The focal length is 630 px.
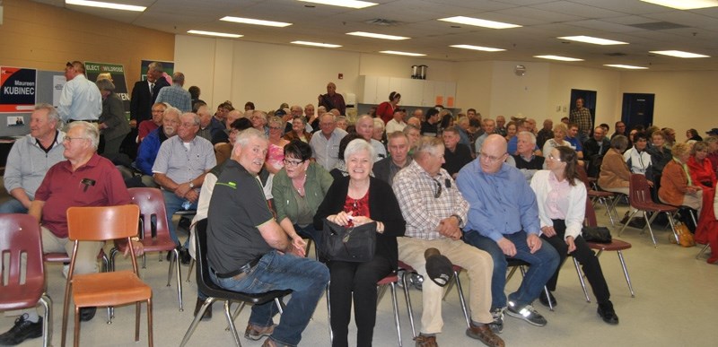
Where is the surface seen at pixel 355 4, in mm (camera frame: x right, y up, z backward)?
(-41, 2238, -8328)

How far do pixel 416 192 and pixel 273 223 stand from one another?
120 centimetres

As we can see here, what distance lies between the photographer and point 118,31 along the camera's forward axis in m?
12.0

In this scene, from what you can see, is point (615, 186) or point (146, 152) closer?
point (146, 152)

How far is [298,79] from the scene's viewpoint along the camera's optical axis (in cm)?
1614

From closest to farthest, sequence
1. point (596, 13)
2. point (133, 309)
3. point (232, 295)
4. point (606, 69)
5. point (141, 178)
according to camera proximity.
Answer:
point (232, 295) < point (133, 309) < point (141, 178) < point (596, 13) < point (606, 69)

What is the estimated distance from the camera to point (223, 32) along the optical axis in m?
13.3

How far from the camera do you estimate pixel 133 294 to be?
3.28m

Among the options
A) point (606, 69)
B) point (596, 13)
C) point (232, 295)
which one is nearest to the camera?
point (232, 295)

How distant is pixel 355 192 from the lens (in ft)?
12.9

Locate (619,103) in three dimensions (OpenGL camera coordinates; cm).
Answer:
(814, 219, -1972)

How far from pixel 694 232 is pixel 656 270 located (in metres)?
2.05

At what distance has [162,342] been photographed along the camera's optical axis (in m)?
3.80

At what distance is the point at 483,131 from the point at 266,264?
26.7 feet

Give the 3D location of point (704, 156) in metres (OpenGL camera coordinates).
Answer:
(4.30, 0.21, -7.87)

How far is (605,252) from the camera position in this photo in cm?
695

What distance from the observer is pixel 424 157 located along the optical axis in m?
4.34

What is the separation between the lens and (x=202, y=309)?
11.2ft

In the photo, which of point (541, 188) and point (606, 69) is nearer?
point (541, 188)

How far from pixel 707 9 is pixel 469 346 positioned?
539 cm

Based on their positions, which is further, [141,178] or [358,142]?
[141,178]

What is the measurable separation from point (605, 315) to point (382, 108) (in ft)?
27.0

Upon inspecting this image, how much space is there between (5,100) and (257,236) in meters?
5.92
